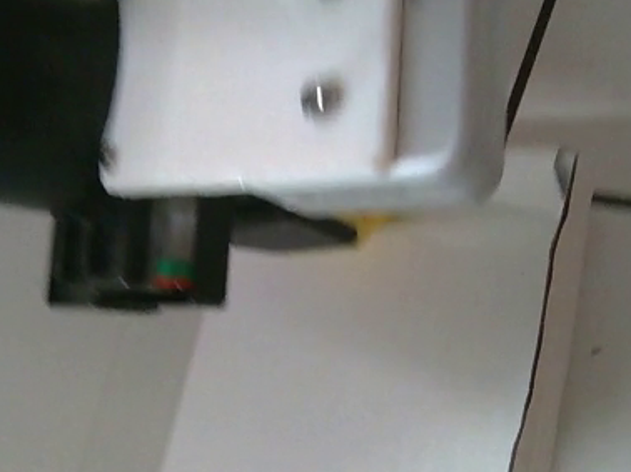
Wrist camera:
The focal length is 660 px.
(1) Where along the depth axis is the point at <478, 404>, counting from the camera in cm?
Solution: Approximately 19.3 cm.
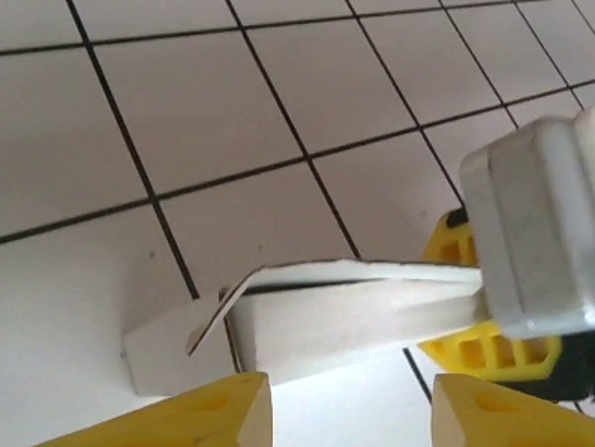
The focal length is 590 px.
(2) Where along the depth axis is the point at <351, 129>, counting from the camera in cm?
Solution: Approximately 39.0 cm.
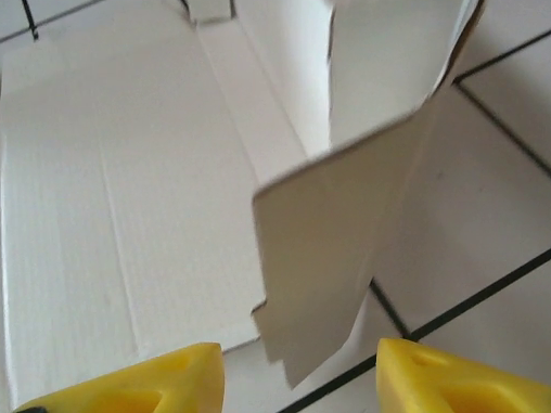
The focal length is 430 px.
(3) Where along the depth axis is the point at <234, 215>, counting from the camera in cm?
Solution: Approximately 20.7 cm.
